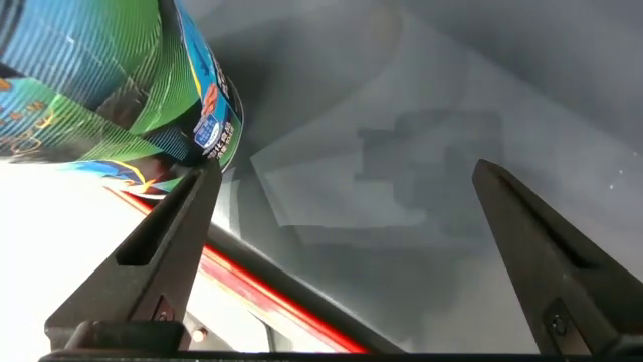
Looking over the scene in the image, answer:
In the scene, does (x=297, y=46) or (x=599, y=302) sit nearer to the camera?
(x=599, y=302)

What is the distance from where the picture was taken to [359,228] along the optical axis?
0.137 m

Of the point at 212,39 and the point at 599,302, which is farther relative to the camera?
the point at 212,39

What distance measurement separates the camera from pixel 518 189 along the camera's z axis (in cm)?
9.9

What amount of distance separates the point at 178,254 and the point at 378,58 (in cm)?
11.6

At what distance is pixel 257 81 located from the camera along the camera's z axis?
144mm

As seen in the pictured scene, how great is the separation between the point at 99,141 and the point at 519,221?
109mm

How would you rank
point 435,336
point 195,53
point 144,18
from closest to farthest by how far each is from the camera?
point 144,18 → point 195,53 → point 435,336

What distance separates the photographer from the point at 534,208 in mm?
91

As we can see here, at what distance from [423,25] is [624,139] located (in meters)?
0.106

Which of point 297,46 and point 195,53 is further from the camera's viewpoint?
point 297,46

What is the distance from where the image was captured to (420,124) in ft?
0.475

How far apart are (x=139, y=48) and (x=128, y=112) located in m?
0.014

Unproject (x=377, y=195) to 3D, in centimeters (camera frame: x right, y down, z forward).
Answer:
(2.3, 0.6, 13.9)

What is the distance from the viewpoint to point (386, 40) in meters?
0.150

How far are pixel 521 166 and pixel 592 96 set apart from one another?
5.1cm

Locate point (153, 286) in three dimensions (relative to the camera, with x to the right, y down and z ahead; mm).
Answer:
(-37, 23, 71)

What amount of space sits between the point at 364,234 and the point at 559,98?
112 mm

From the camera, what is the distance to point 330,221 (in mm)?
136

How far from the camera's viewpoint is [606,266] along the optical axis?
7.4cm

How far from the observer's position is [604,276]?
0.235ft

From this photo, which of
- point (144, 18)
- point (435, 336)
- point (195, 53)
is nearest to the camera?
point (144, 18)

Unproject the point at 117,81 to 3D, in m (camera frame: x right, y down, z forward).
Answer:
(-0.040, -0.020, 0.064)
